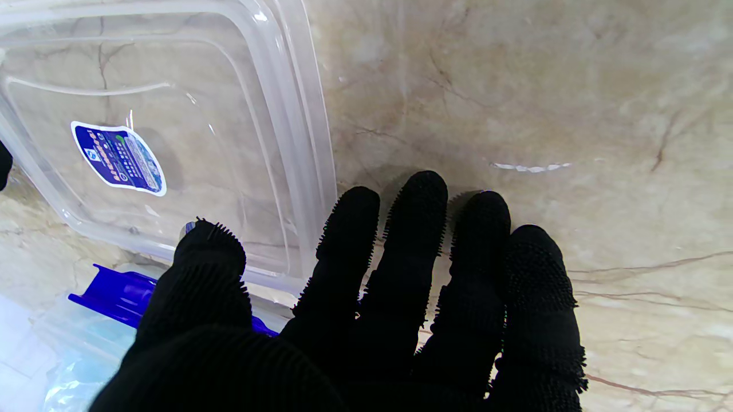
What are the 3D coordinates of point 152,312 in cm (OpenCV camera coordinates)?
(-5.0, 2.3, 7.5)

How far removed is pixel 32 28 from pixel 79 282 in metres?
0.303

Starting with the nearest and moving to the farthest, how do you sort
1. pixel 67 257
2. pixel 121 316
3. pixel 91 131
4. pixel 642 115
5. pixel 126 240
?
pixel 642 115, pixel 91 131, pixel 121 316, pixel 126 240, pixel 67 257

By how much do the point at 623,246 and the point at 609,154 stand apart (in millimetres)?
35

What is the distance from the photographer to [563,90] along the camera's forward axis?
0.278 feet

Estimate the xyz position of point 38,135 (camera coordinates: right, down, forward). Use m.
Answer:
(-0.202, -0.051, 0.194)

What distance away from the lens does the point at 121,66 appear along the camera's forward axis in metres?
0.136

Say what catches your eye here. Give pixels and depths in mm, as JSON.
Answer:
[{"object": "lid", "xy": [189, 115], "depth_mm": 138}]

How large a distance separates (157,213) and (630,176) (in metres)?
0.228

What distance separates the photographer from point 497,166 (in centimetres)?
10.3

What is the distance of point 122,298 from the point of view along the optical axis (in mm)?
210

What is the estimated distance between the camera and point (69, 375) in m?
0.214

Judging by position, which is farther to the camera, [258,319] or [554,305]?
[258,319]

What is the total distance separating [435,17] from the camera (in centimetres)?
8.5

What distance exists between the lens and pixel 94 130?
0.543 ft

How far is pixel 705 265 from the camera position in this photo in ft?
0.321

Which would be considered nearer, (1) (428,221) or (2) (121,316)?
(1) (428,221)

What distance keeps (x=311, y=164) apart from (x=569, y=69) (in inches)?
3.56
